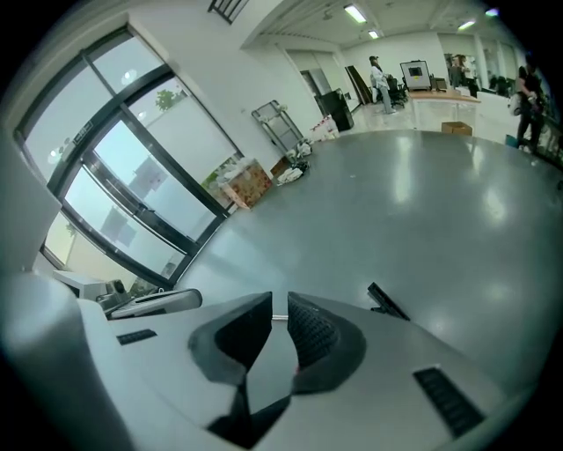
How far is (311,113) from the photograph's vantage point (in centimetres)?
241.9

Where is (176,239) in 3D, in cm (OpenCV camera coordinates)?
(-156.1, 16.0, 169.8)

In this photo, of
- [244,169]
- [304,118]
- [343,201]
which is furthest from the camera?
[304,118]

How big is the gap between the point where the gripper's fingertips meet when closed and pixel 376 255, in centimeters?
78.2

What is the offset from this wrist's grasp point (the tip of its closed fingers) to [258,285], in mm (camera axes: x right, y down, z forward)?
(-165, 387, 862)

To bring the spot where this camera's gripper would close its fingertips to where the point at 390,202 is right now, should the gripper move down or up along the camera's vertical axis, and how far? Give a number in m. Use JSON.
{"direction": "up", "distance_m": 0.241}

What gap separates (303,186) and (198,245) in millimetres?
1815

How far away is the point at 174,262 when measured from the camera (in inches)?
68.17

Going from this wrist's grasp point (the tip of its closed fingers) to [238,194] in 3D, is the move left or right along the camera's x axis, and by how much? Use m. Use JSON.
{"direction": "left", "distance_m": 0.567}

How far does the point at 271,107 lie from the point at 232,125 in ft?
2.609

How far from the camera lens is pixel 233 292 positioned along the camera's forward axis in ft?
3.459

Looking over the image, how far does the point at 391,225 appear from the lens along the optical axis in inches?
27.38

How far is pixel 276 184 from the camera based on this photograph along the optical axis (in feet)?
6.452

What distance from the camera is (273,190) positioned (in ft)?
6.227

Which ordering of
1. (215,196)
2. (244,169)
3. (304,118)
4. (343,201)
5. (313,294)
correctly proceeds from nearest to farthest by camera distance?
1. (313,294)
2. (343,201)
3. (244,169)
4. (215,196)
5. (304,118)

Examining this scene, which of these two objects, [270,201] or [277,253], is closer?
[277,253]

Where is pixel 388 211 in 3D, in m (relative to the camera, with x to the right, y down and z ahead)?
(0.731, -0.113, 0.758)

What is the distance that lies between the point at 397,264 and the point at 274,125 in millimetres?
2445

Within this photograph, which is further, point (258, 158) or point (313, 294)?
point (258, 158)

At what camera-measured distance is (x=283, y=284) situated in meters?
0.869

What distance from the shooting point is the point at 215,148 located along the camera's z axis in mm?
1785

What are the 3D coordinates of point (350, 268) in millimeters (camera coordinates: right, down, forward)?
(402, 229, 700)

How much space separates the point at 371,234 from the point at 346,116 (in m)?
3.422

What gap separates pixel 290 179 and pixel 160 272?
2423mm

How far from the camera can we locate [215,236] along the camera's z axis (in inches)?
76.73

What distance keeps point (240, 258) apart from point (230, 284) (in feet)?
0.881

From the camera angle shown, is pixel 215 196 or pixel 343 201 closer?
pixel 343 201
